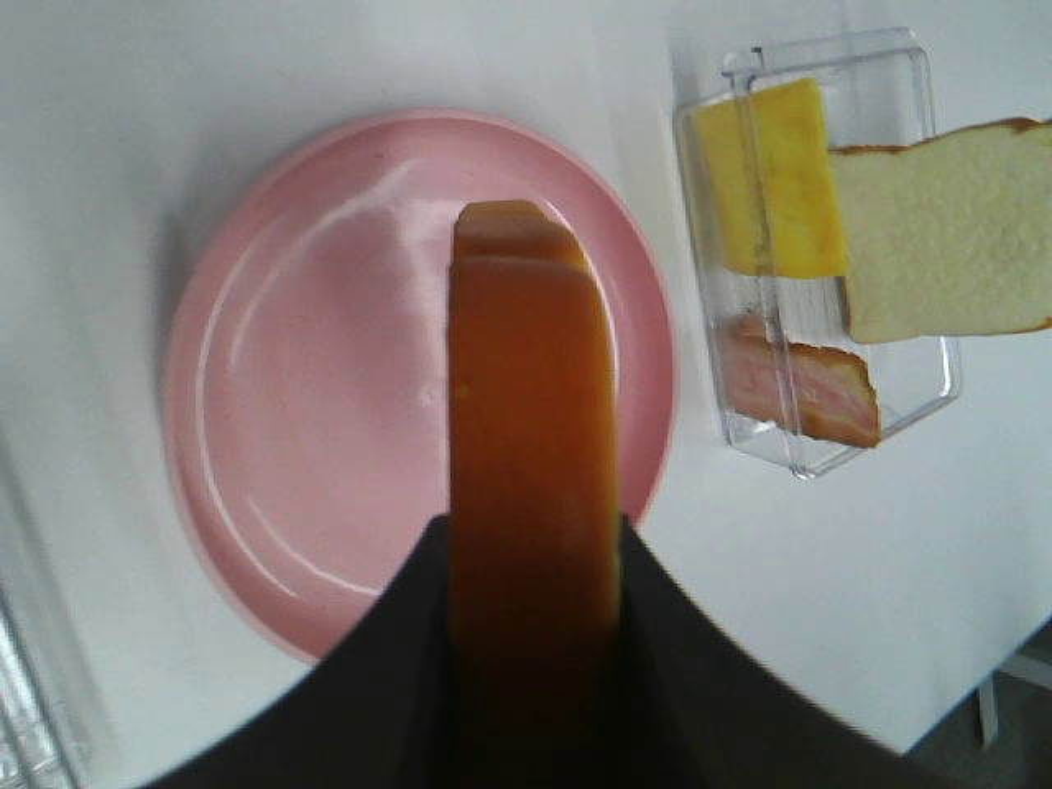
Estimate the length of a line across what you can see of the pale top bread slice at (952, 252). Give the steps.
Physical size ≈ 9.8 cm
Opposite edges: (940, 136), (961, 334)
Size in pixels = √((961 - 940)² + (334 - 136)²) = 199 px
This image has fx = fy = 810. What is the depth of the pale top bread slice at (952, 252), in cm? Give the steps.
Distance = focal length · physical size / size in pixels = 810 · 9.8 / 199 = 39.9 cm
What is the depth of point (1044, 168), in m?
0.363
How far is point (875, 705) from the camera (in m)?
0.507
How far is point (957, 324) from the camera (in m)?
0.410
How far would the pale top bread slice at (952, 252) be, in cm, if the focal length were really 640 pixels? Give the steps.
Distance = focal length · physical size / size in pixels = 640 · 9.8 / 199 = 31.5 cm
